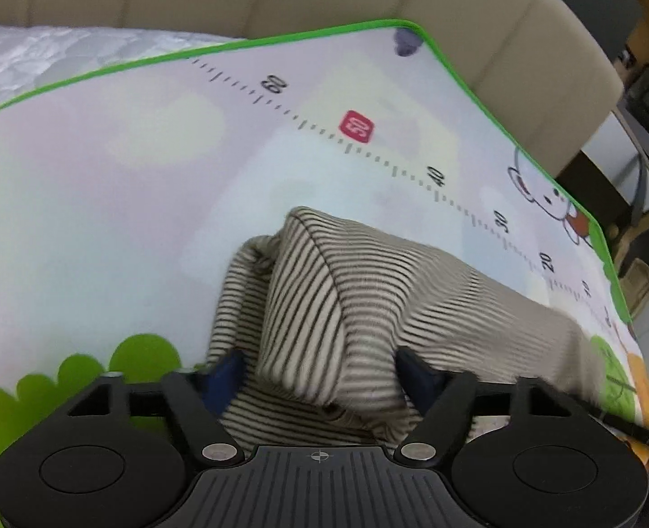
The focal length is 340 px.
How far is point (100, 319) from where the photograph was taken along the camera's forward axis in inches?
5.48

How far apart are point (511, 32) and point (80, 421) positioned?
63.1 centimetres

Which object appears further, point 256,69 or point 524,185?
point 524,185

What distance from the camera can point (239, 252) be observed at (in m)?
0.19

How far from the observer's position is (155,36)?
316 mm

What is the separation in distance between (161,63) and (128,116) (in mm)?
95

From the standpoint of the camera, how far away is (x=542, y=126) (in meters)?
0.52

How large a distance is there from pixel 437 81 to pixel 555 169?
1.279ft

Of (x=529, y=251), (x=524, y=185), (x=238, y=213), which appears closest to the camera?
(x=238, y=213)

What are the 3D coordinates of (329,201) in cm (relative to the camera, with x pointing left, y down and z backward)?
(-0.4, -4.7, -25.4)

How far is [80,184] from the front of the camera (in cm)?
16.5

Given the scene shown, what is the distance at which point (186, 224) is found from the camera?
188 mm

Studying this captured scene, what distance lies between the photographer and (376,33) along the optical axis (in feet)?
1.25

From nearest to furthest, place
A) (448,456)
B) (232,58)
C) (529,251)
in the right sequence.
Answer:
(448,456) < (232,58) < (529,251)

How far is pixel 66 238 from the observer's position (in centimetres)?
14.7

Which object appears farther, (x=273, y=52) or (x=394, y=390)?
(x=273, y=52)

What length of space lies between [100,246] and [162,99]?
0.15m

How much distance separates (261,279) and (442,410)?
0.391 feet

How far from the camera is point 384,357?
0.13 metres

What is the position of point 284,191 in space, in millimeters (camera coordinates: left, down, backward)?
(29, -52, -240)

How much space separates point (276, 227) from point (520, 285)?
10.14 inches

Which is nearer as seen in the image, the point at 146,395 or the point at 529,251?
the point at 146,395

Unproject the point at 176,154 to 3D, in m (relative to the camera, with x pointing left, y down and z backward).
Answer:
(0.102, -0.077, -0.211)
